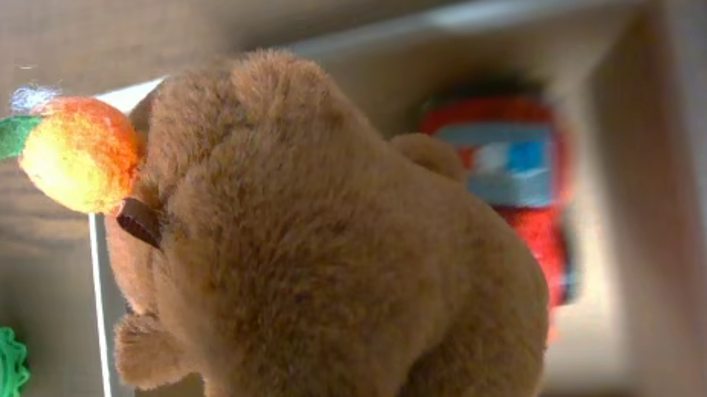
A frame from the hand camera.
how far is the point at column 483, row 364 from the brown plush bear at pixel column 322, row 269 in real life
About 4cm.

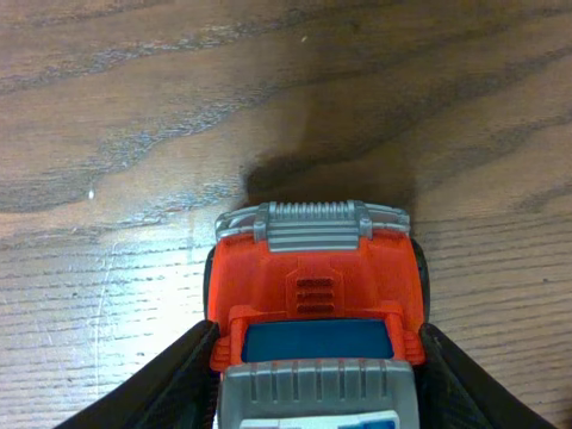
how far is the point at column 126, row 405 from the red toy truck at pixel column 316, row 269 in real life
About 5cm.

